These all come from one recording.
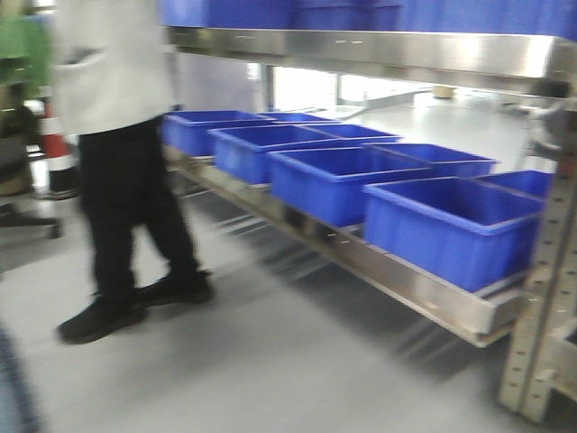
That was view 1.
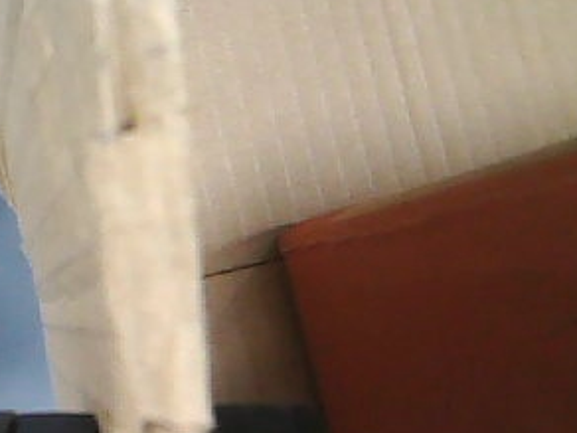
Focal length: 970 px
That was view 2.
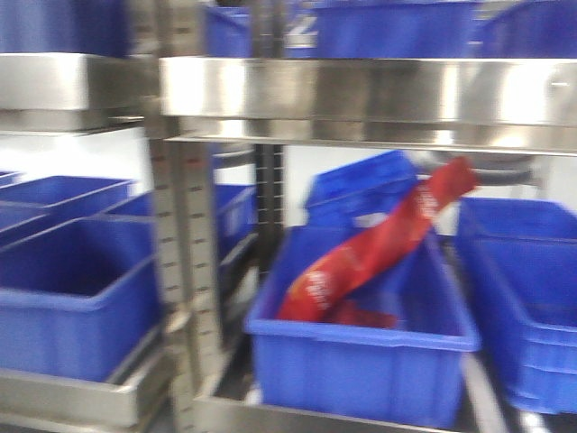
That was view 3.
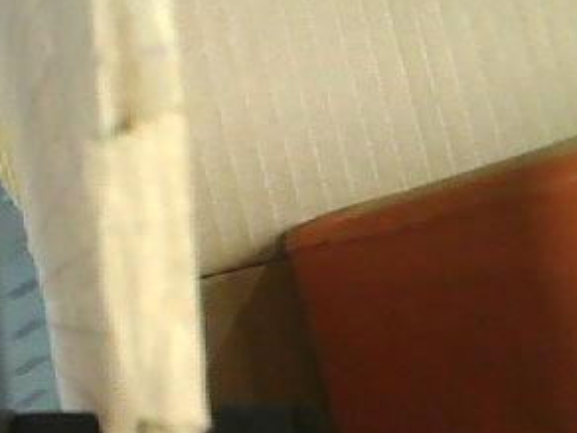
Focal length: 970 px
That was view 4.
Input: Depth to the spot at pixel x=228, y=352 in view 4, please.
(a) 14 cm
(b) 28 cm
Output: b
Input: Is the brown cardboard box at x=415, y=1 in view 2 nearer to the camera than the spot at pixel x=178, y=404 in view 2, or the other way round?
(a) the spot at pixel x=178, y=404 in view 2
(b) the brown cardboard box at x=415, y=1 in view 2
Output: a
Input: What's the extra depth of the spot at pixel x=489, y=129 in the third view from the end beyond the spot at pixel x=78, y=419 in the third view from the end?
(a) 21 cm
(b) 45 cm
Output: a
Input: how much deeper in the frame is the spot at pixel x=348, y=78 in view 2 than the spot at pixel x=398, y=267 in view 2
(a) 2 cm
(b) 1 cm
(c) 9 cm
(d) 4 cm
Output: d
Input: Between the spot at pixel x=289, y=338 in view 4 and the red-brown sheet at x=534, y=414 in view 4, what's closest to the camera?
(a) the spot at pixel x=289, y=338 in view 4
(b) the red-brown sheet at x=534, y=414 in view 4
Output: b
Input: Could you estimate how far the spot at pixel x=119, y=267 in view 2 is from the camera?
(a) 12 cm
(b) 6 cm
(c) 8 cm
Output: c
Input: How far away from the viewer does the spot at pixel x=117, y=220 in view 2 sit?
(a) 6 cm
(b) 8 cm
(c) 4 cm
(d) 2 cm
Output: b
